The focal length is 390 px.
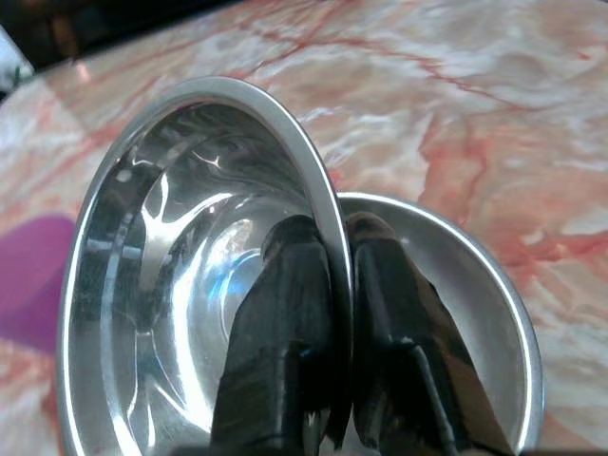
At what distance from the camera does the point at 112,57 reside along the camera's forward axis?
764 mm

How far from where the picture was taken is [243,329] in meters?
0.063

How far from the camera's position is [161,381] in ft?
0.521

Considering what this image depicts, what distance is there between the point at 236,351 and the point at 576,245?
0.748 ft

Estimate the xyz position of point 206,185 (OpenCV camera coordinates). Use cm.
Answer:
(-3.9, -1.6, 15.8)

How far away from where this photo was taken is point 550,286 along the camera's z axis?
7.94 inches

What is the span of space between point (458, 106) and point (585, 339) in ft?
0.716

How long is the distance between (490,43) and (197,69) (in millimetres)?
396

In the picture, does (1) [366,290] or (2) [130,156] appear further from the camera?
(2) [130,156]

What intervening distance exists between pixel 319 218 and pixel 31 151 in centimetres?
60.8

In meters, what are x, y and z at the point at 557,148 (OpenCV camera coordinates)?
(0.184, -0.055, 0.268)

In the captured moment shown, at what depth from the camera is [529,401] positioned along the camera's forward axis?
0.463ft

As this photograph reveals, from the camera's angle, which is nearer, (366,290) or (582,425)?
(366,290)

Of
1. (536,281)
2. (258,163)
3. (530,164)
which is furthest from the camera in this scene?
(530,164)

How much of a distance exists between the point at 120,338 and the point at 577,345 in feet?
0.692

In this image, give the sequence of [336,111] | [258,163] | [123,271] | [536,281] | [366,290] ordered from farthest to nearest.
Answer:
[336,111] > [536,281] > [123,271] > [258,163] > [366,290]

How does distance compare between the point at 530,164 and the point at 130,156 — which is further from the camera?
the point at 530,164

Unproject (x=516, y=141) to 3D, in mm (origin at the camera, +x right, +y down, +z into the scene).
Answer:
(163, -64, 283)

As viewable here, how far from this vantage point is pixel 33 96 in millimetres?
738

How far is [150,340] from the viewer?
165mm

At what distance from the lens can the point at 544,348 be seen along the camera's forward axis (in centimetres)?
18.1

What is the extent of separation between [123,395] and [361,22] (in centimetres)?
52.4

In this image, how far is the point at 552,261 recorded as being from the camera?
212mm
